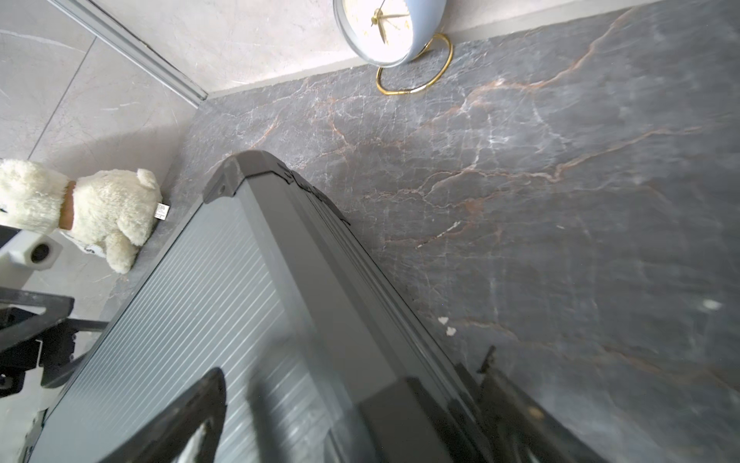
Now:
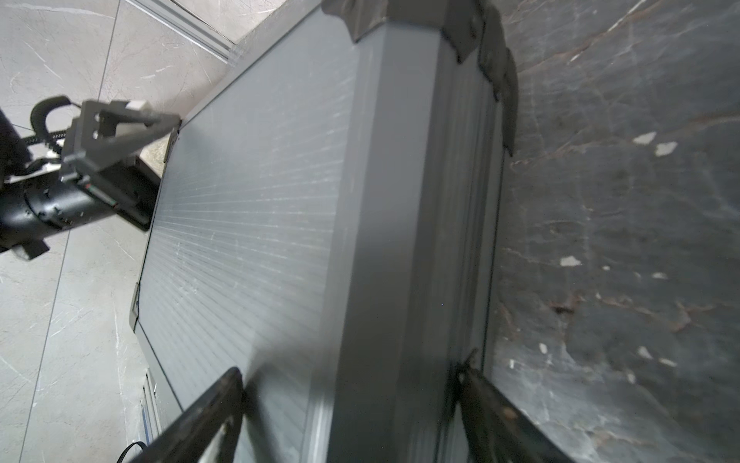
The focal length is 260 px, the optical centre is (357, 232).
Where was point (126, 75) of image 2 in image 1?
[86, 105]
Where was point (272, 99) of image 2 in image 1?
[191, 251]
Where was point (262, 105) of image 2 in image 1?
[185, 247]
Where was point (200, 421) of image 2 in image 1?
on the gripper
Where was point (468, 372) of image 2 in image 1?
on the gripper
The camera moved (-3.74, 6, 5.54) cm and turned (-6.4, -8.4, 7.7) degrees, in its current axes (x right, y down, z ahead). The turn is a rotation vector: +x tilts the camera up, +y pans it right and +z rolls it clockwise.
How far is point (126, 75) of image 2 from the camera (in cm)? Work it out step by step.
Match in image 1: (86, 105)
Lens distortion: small, but non-square pixels can throw off triangulation
Depth ≈ 50.7 cm
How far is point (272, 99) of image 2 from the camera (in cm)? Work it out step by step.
Match in image 1: (191, 251)
Lens distortion: small, but non-square pixels can throw off triangulation
Depth ≈ 11.7 cm
